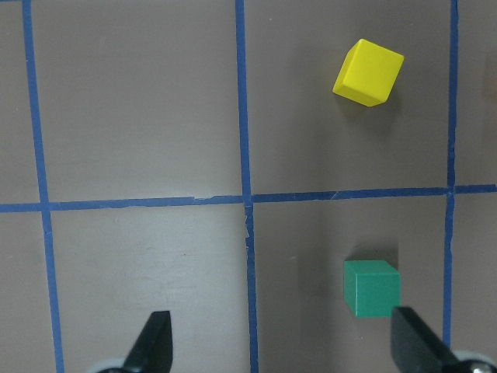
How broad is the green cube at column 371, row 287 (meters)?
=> 0.06 m
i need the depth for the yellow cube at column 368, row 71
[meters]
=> 0.36 m
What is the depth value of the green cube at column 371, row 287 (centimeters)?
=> 39 cm
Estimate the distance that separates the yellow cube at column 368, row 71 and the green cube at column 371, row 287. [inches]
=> 9 in
